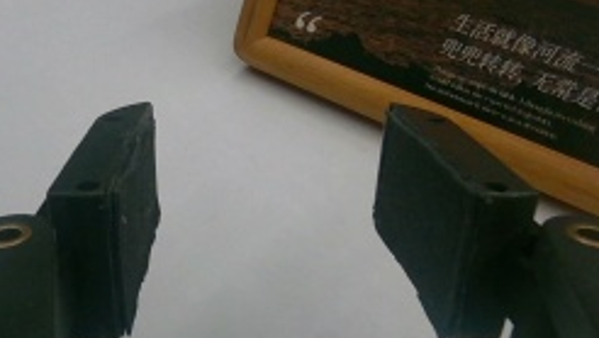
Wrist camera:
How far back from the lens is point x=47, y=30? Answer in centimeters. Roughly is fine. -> about 25 cm
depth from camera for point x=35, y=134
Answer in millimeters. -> about 202 mm
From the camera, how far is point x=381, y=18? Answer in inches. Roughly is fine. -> about 8 in
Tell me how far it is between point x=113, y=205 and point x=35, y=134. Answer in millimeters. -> about 150 mm
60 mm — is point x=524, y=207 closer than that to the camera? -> no
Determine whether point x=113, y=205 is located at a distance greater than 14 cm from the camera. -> no
